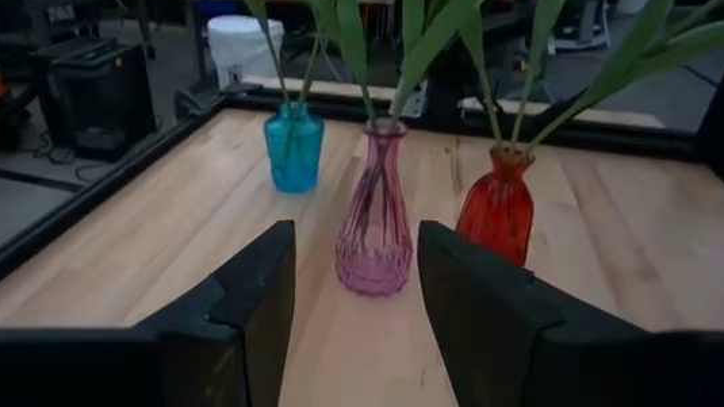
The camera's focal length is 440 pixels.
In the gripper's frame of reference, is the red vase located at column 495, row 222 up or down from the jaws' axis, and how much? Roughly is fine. down: 5 inches
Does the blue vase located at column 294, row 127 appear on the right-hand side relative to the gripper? no
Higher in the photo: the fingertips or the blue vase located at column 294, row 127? the blue vase located at column 294, row 127
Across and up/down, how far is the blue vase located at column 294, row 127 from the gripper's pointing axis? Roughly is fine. left: 2 inches and down: 3 inches
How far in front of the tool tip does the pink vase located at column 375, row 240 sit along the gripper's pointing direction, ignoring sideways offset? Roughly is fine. approx. 9 inches
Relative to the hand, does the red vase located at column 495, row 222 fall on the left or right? right
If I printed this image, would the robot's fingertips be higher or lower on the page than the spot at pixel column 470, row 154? lower
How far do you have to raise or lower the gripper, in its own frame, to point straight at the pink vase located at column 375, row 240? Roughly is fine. down: 5 inches
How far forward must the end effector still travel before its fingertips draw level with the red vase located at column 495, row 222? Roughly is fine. approx. 10 inches
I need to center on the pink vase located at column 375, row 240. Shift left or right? right
